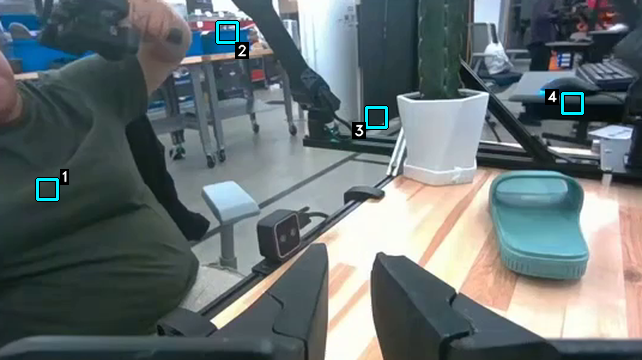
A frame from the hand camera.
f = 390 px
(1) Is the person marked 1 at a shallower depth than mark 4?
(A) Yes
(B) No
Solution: (A) Yes
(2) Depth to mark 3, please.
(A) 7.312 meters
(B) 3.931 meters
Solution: (B) 3.931 meters
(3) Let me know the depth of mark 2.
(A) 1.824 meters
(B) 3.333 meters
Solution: (B) 3.333 meters
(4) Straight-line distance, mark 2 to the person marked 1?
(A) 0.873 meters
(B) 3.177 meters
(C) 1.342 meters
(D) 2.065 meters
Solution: (B) 3.177 meters
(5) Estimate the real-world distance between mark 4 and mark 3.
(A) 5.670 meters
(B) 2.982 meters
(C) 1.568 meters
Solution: (B) 2.982 meters
